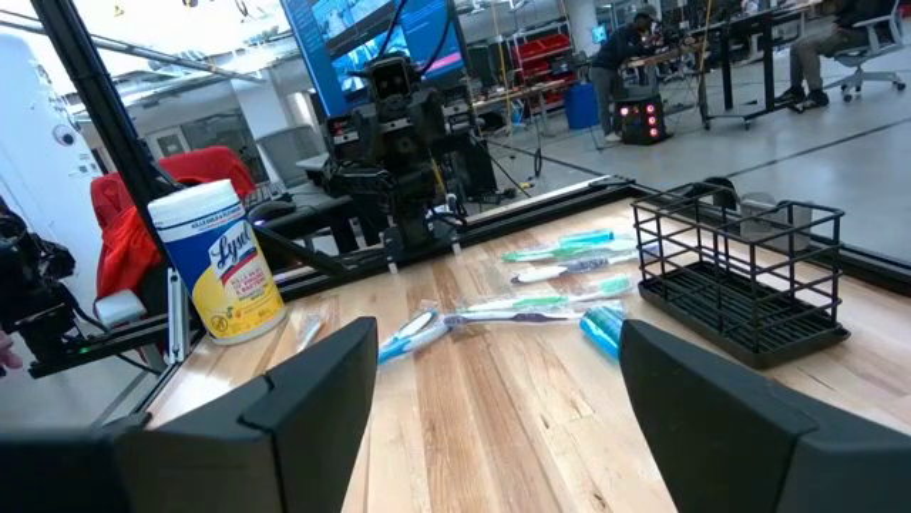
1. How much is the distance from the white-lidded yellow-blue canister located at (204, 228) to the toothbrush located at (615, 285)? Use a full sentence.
The actual distance between the white-lidded yellow-blue canister located at (204, 228) and the toothbrush located at (615, 285) is close to 20 in.
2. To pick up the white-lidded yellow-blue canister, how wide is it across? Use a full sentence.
The width of the white-lidded yellow-blue canister is 4 in.
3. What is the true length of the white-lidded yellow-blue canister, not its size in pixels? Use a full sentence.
The estimated length of the white-lidded yellow-blue canister is 8 in.
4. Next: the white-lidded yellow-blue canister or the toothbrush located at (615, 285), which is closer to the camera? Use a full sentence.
Of the white-lidded yellow-blue canister and the toothbrush located at (615, 285), the shallower in depth is the toothbrush.
